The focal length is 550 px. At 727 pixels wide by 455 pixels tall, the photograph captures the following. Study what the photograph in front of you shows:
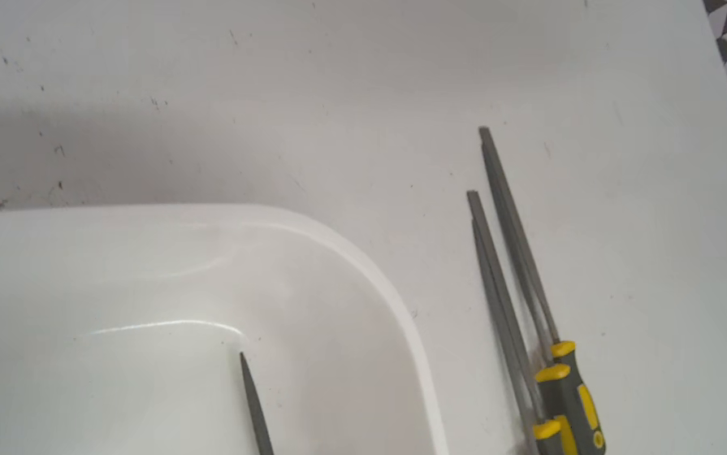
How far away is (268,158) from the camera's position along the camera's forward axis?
23.3cm

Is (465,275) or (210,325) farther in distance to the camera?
(465,275)

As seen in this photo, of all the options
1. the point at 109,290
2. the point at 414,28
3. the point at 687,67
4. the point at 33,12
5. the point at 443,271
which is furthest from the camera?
the point at 687,67

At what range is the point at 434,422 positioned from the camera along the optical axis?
0.17 meters

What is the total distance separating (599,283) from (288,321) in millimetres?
244

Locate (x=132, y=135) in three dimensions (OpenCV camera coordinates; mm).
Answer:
(-85, -31, 198)

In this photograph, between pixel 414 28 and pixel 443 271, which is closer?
pixel 443 271

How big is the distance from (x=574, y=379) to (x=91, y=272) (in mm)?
251

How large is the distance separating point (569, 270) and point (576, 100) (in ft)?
0.40

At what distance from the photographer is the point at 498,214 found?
32.1cm

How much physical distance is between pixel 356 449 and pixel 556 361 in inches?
6.02

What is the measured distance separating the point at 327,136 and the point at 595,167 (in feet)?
0.74

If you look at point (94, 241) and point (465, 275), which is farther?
point (465, 275)

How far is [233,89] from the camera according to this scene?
231mm

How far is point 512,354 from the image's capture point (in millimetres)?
291

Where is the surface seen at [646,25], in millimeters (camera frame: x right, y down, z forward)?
(238, -158, 500)

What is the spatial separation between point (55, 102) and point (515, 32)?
29.2 cm

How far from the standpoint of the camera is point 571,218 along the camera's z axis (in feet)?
1.19

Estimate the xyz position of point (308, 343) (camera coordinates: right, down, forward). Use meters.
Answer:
(-0.021, 0.041, 0.200)

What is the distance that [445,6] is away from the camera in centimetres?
33.9

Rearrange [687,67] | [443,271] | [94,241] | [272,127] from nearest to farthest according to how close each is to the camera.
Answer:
[94,241]
[272,127]
[443,271]
[687,67]

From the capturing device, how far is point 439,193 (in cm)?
29.5

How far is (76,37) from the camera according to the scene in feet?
0.64
